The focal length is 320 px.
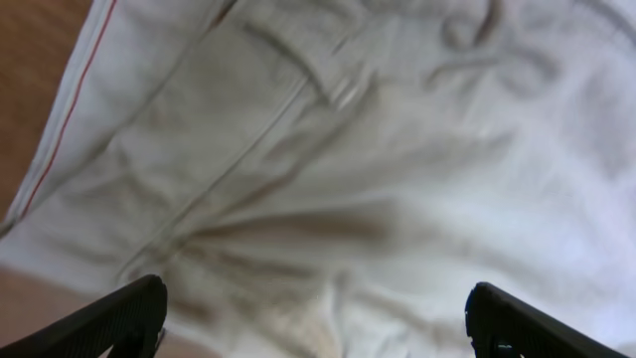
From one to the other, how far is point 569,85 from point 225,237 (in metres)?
0.183

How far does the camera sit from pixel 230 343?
0.582ft

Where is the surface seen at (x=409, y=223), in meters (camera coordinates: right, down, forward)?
(0.047, 0.023, 0.168)

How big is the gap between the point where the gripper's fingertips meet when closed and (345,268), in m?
0.079

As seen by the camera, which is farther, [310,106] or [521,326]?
[310,106]

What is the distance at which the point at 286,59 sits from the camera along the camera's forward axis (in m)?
0.136

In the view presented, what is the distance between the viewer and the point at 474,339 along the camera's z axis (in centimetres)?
9.3

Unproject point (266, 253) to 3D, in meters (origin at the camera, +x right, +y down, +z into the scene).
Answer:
(-0.027, 0.037, 0.163)

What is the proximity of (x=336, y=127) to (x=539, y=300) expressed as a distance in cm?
16.7

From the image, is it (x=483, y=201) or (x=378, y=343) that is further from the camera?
(x=378, y=343)

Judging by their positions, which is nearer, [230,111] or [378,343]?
[230,111]

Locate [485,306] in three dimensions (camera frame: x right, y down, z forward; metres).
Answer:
(0.045, 0.034, 0.086)

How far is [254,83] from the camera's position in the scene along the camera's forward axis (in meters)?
0.137

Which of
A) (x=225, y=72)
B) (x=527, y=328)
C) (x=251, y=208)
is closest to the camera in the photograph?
(x=527, y=328)

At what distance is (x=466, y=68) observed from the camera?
0.146 meters

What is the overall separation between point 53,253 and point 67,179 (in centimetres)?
3.9

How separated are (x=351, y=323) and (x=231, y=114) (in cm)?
13.2

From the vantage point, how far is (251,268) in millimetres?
165

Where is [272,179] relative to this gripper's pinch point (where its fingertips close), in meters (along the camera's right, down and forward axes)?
(-0.021, -0.034, 0.056)

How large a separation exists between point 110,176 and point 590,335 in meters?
0.297

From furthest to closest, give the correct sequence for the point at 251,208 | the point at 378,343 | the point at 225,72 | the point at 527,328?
the point at 378,343, the point at 251,208, the point at 225,72, the point at 527,328

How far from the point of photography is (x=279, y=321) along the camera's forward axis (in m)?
0.177

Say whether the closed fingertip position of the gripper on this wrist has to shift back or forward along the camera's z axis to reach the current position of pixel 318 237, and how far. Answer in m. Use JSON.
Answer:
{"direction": "forward", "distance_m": 0.069}

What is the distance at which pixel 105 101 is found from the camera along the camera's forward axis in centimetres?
13.2

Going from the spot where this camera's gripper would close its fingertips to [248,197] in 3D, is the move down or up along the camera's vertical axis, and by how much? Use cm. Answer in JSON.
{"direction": "up", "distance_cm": 2.5}

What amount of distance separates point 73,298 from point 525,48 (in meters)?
0.247

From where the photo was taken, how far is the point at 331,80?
0.141 metres
